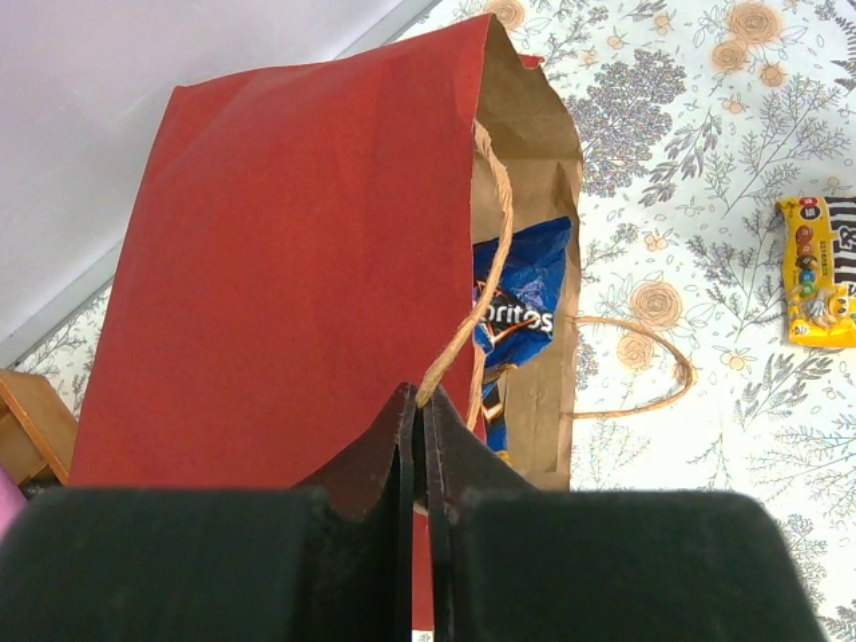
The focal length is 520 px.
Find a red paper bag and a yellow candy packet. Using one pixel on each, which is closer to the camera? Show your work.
Red paper bag: pixel (296, 273), depth: about 21.5 cm
Yellow candy packet: pixel (819, 270), depth: about 37.9 cm
Comparison: 21.5 < 37.9
Answer: red paper bag
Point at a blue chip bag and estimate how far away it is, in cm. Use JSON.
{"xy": [515, 328], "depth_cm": 31.2}
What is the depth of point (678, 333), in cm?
39.4
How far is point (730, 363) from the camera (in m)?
0.386
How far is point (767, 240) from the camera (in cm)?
40.6
